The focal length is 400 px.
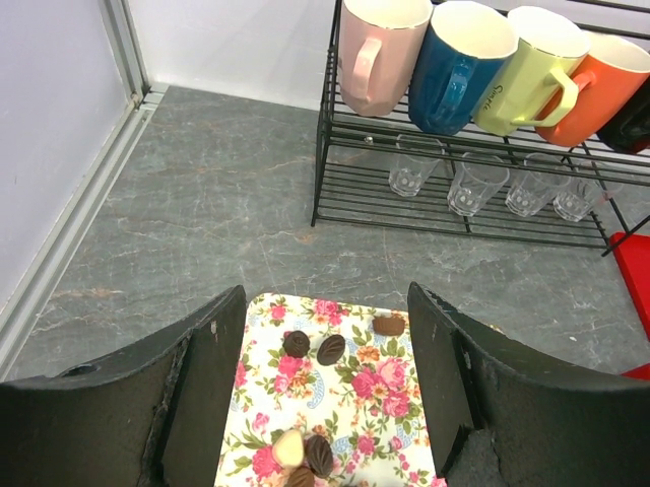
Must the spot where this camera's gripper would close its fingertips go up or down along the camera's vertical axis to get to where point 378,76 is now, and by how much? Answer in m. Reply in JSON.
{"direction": "up", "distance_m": 0.179}

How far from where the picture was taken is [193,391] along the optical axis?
9.1 centimetres

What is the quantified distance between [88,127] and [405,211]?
46.6 cm

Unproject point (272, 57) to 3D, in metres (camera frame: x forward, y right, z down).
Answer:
(0.614, -0.090, -0.292)

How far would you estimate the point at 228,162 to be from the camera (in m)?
0.566

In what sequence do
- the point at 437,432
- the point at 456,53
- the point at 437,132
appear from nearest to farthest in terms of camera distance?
the point at 437,432 → the point at 456,53 → the point at 437,132

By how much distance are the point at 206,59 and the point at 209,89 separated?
0.160 feet

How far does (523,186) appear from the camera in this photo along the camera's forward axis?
545 millimetres

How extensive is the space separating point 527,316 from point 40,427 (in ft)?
1.737

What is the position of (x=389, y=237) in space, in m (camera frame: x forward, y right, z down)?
(0.531, 0.078, -0.010)

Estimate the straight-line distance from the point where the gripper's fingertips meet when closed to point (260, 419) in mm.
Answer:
280

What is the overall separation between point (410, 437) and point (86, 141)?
573mm

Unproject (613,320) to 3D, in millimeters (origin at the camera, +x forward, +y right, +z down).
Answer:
(507, 365, 97)

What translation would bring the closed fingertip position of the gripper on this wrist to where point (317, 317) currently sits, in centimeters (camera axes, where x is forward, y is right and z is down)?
(29.7, -1.3, 6.2)

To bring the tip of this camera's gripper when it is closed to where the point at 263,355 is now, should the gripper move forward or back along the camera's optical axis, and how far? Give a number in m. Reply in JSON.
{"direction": "forward", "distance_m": 0.265}

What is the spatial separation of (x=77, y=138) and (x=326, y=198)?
352 millimetres

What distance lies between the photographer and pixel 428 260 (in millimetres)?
518

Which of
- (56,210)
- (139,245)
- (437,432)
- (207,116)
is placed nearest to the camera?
(437,432)

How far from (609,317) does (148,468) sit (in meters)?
0.590

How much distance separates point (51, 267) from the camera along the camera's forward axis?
45.9cm

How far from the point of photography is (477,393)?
81 millimetres

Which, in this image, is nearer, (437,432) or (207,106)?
(437,432)

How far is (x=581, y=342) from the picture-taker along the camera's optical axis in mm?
481

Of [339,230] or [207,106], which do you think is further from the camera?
[207,106]

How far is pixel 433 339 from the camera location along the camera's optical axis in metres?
0.114

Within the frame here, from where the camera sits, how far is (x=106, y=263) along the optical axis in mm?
451
